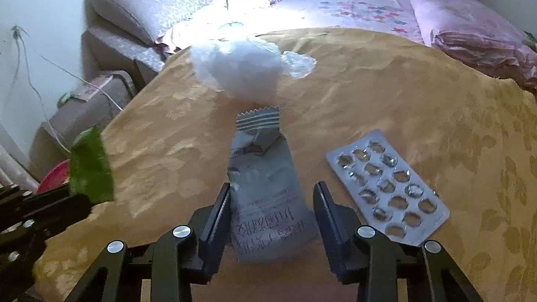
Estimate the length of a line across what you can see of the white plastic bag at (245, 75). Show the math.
Real size ≈ 5.9 cm
Endpoints: (237, 98), (259, 38)
Apparent size = √((259 − 237)² + (98 − 38)²) = 64 px
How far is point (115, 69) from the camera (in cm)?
90.7
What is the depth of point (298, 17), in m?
0.845
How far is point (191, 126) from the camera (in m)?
0.213
